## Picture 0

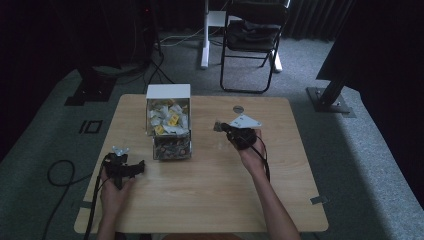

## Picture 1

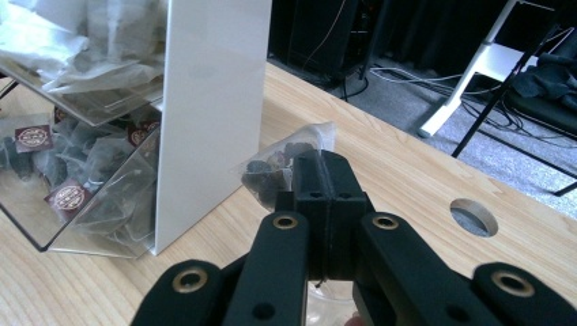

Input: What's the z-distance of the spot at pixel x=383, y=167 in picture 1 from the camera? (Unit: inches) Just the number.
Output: 13.8
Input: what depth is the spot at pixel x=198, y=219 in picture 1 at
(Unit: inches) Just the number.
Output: 10.4
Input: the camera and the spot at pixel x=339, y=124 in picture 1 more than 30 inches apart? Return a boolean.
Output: False
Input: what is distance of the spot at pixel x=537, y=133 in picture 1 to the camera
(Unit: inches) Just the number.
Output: 60.6
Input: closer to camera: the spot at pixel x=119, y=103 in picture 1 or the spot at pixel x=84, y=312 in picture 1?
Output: spot at pixel x=119, y=103 in picture 1
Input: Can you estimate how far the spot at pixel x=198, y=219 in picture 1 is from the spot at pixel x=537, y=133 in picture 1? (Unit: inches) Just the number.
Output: 74.5
